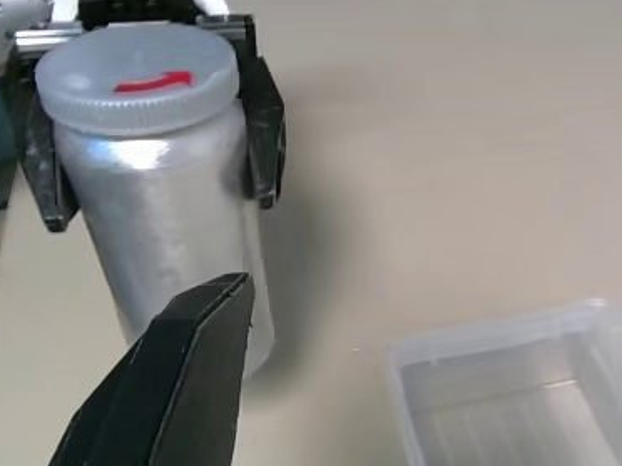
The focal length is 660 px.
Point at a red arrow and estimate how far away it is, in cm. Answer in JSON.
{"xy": [174, 75], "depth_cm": 16.9}
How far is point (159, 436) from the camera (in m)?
0.08
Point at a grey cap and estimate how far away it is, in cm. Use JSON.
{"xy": [122, 79], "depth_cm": 16.7}
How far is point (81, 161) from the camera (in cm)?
17.1
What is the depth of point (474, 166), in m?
0.43
